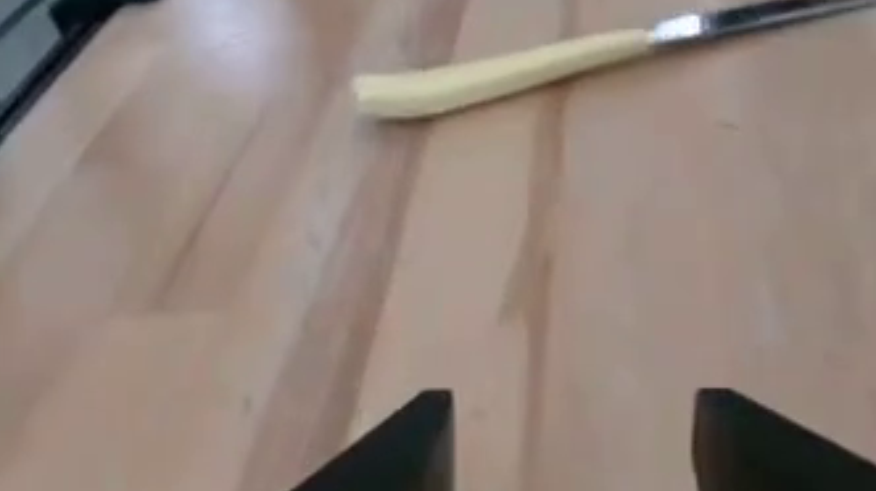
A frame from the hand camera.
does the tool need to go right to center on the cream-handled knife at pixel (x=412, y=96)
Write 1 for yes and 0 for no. 0
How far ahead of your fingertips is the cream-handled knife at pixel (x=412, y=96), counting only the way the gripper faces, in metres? 0.213 m in the pointing direction.
